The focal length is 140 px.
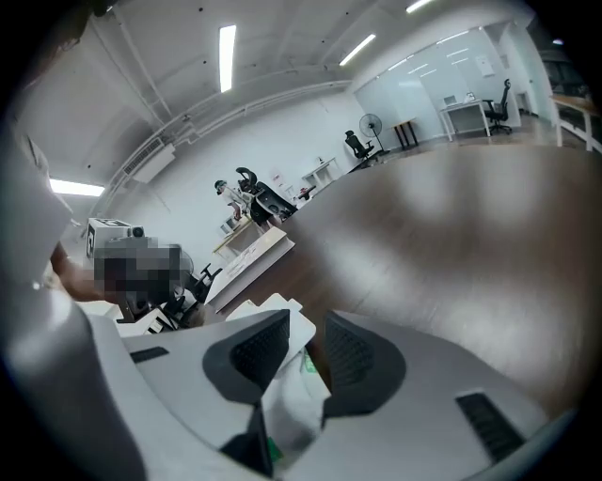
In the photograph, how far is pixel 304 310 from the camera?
0.567 feet

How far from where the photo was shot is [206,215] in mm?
2813

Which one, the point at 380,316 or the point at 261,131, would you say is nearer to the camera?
the point at 380,316

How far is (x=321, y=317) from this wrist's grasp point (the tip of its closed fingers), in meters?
0.062

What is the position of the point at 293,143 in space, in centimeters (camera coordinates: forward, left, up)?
(320.6, 28.6, 252.6)

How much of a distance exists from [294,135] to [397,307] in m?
4.177

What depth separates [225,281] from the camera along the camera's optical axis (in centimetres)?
32.8

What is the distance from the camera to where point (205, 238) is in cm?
288.3

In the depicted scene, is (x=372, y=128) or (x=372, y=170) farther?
(x=372, y=128)

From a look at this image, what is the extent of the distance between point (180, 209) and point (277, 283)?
143.94 inches

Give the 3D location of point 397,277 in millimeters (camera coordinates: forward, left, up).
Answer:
(134, -100, -38)

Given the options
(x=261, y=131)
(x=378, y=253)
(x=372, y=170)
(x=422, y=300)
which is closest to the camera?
(x=422, y=300)

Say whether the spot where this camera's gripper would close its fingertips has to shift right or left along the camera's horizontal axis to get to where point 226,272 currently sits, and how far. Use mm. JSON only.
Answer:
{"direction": "left", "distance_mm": 223}

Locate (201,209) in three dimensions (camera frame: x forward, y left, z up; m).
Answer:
(2.753, 2.301, 0.715)

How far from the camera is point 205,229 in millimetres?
2857

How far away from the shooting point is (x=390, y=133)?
340.5 centimetres

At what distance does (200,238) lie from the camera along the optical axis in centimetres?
284.5

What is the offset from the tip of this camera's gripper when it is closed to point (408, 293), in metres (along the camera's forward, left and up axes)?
(0.007, -0.107, 0.003)

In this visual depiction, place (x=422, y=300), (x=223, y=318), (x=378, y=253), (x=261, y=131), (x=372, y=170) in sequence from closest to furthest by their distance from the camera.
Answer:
(x=422, y=300), (x=378, y=253), (x=223, y=318), (x=372, y=170), (x=261, y=131)

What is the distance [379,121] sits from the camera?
3.317m

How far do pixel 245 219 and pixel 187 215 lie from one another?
153.5 centimetres

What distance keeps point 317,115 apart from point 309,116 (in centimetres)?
27.3

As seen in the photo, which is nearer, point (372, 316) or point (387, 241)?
point (372, 316)

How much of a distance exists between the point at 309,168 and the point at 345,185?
11.263 feet

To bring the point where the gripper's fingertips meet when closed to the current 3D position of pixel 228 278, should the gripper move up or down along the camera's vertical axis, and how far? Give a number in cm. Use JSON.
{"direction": "down", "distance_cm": 4.2}

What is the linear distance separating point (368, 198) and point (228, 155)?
3596mm

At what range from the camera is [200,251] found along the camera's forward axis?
2881 millimetres
